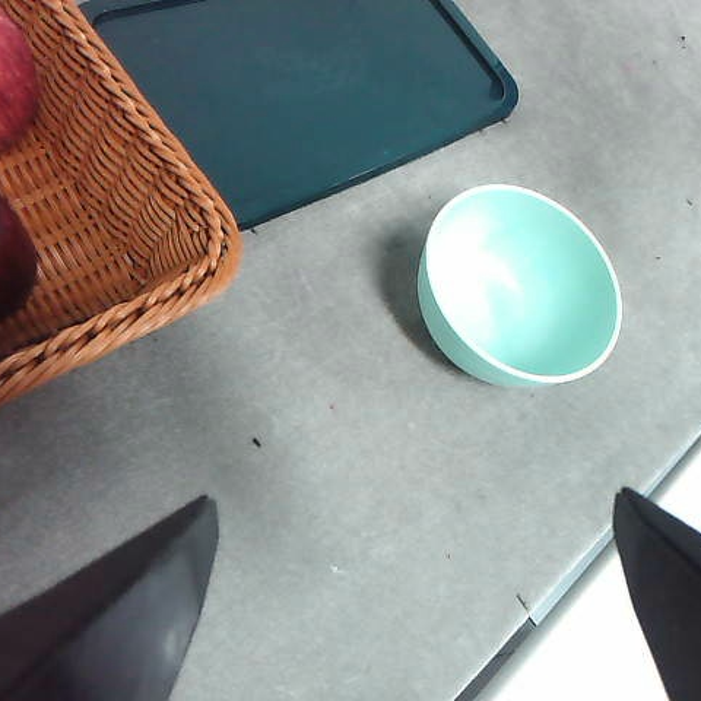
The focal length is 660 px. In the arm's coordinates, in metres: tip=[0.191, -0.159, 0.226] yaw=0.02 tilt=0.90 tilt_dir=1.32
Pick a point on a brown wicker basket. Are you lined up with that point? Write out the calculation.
Brown wicker basket: at (133, 232)
Spot straight below the gripper: (274, 633)
Offset right in the image ≈ -0.090 m
Offset up in the image ≈ 0.174 m
Image right, in the arm's axes = (cos(yaw), sin(yaw)) = (cos(0.02), sin(0.02)) = (1.000, 0.020)
Image up, in the arm's axes = (-sin(yaw), cos(yaw)) = (-0.020, 1.000)
Move = offset right × image right + offset up × image up = -0.090 × (1.000, 0.020) + 0.174 × (-0.020, 1.000) = (-0.093, 0.172) m
Goal = tip + move = (0.191, -0.159) + (-0.093, 0.172) = (0.098, 0.013) m
Distance to move = √((-0.093)² + 0.172²) = 0.196 m
Lined up (within 0.02 m)? 0.196 ≥ 0.02, so no
